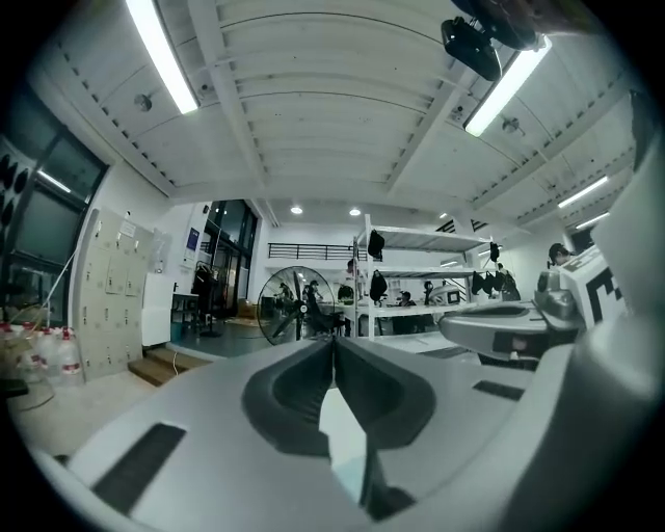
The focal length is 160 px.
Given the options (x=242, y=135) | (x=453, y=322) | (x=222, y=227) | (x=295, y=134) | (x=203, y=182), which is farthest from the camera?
(x=222, y=227)

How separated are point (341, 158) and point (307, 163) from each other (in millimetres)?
474

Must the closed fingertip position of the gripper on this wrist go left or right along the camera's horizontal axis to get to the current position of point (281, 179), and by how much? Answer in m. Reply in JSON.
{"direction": "left", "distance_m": 0.773}

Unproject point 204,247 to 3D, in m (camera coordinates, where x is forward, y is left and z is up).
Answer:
(3.373, 3.265, 0.383)

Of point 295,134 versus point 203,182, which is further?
point 203,182

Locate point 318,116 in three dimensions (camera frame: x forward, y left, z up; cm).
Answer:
(126.8, 13.6, 150.5)

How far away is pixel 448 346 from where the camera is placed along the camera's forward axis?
127.7cm

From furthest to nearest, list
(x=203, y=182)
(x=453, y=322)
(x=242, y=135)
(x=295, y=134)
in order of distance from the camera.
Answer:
(x=203, y=182)
(x=295, y=134)
(x=242, y=135)
(x=453, y=322)

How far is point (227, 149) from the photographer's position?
5.038ft

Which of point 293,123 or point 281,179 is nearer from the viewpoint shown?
point 293,123

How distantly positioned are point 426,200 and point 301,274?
242.7 cm

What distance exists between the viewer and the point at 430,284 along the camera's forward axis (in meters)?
2.714

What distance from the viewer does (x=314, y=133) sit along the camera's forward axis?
57.91 inches

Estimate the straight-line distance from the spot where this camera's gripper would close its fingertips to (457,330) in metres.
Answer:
0.112

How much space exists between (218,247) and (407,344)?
494.9 cm

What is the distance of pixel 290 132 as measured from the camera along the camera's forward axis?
4.736ft

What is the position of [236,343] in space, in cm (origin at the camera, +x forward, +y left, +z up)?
(234.5, 167.9, -142.6)

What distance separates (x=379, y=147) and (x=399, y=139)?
0.833 ft

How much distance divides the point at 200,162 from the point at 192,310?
9.252 feet

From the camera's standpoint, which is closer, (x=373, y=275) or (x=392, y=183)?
(x=373, y=275)

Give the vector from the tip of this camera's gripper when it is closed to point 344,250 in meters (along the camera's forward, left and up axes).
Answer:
(6.971, -0.571, 0.592)

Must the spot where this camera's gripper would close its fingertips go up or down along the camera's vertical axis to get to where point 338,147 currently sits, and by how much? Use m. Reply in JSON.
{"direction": "up", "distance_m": 1.472}

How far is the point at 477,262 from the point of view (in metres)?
2.011

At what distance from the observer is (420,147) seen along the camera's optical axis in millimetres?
1381

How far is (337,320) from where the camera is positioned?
278.3cm

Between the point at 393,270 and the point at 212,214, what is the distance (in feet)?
15.080

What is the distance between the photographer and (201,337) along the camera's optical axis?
221.6cm
